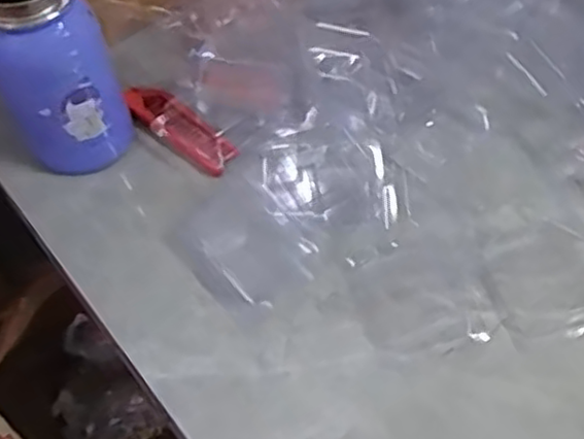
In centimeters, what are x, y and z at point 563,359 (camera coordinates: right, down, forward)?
(17.4, 8.9, 42.4)

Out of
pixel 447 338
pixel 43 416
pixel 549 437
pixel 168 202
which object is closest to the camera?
pixel 549 437

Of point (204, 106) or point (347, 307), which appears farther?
point (204, 106)

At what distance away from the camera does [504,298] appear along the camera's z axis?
453 mm

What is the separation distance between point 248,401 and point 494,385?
0.501 feet

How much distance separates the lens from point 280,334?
1.471 feet

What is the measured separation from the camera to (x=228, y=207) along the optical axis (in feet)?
1.639

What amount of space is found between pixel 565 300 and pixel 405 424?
0.465ft

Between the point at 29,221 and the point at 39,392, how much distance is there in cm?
36.9

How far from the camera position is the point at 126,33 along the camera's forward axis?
61.8cm

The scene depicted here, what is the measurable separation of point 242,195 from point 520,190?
205 millimetres

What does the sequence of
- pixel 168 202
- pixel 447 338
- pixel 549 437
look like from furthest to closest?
pixel 168 202, pixel 447 338, pixel 549 437

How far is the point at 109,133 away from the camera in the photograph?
518 mm

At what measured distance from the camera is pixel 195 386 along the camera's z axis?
432 millimetres

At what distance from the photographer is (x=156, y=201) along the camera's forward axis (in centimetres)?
51.6

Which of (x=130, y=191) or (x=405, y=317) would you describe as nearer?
(x=405, y=317)

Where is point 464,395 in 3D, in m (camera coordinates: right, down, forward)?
(0.106, 0.108, 0.414)

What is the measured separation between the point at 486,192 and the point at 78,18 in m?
0.305

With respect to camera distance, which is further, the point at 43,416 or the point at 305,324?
the point at 43,416

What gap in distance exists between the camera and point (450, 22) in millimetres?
548

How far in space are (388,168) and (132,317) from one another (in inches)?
8.29

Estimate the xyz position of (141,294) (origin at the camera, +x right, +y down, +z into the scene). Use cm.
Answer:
(-10.0, 5.0, 47.5)

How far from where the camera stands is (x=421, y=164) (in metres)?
0.521
